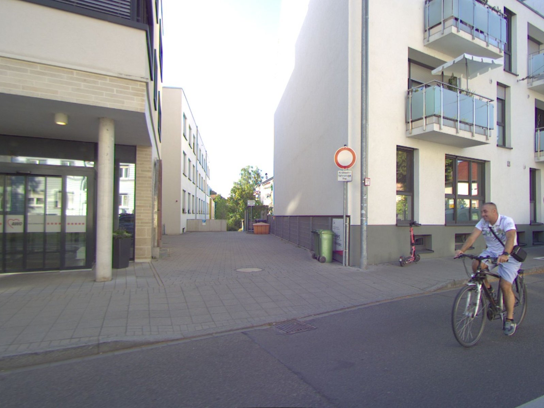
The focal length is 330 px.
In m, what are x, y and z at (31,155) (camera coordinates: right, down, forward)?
(-7.07, -1.37, 10.02)

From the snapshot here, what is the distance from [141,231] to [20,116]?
4384mm

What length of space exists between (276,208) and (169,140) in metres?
10.0

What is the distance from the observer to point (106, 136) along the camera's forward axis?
712cm

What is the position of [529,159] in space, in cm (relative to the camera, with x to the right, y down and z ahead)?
(1146, -190, 1459)

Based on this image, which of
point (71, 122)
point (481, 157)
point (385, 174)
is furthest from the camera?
point (481, 157)

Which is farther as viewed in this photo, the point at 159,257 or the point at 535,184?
the point at 535,184

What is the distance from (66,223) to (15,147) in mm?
2529

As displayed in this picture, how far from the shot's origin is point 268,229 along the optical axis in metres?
27.1

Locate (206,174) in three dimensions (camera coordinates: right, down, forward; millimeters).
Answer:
(-11281, -4888, 57896)

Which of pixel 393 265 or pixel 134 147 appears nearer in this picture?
pixel 134 147

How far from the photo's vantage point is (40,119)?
6404mm

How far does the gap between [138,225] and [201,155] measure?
40.0 meters

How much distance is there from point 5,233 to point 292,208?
1148 centimetres

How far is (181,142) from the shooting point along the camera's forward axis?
90.5ft

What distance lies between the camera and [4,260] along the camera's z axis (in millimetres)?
7808

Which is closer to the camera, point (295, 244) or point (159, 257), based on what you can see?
point (159, 257)

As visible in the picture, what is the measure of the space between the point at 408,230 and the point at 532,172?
9433mm

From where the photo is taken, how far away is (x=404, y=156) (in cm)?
1082

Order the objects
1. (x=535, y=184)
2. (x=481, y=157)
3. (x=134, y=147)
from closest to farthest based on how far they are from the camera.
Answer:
1. (x=134, y=147)
2. (x=481, y=157)
3. (x=535, y=184)

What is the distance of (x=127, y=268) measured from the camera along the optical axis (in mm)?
9739

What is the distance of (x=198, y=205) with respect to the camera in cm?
4346

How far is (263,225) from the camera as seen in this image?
94.3 ft
